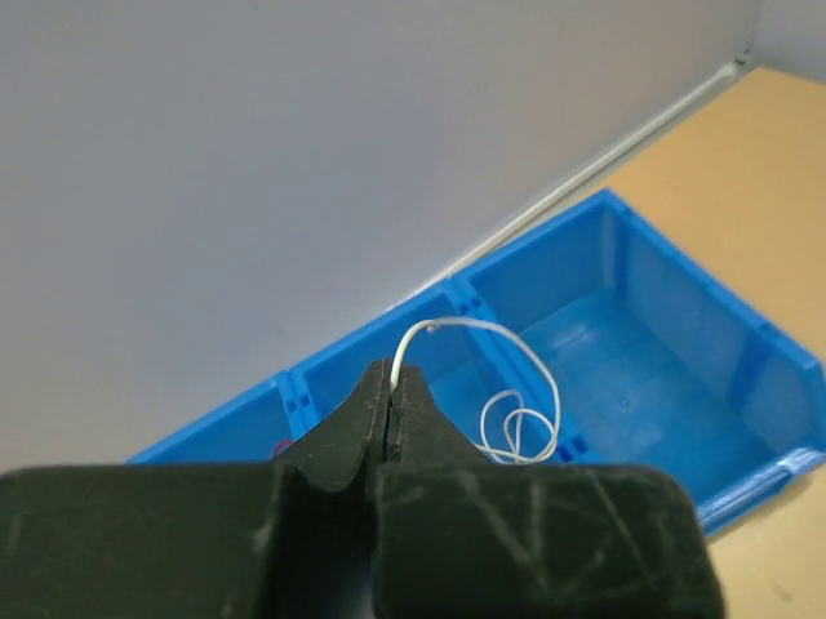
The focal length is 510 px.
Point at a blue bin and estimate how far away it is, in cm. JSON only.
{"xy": [680, 383], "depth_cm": 41.6}
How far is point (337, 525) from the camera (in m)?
0.050
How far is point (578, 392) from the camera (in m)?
0.437
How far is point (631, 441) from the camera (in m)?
0.401
